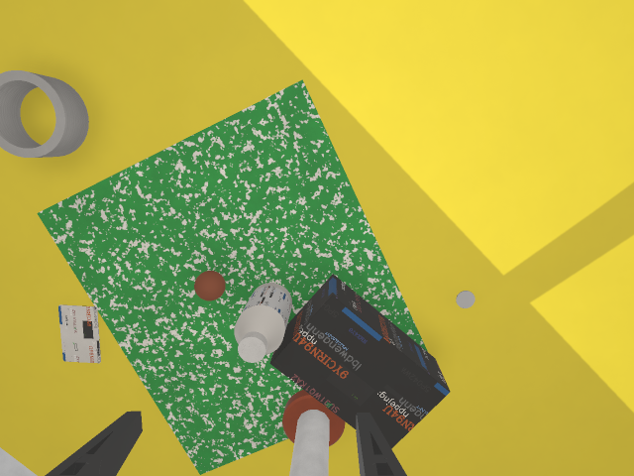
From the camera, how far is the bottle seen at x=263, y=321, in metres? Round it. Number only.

0.48

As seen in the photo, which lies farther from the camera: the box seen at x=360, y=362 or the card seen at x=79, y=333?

card

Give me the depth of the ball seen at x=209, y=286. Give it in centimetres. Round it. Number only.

55

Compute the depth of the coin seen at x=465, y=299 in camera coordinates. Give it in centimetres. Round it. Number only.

58

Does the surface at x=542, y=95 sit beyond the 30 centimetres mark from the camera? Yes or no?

yes

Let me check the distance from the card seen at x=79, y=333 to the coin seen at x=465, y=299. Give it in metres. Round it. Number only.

0.54

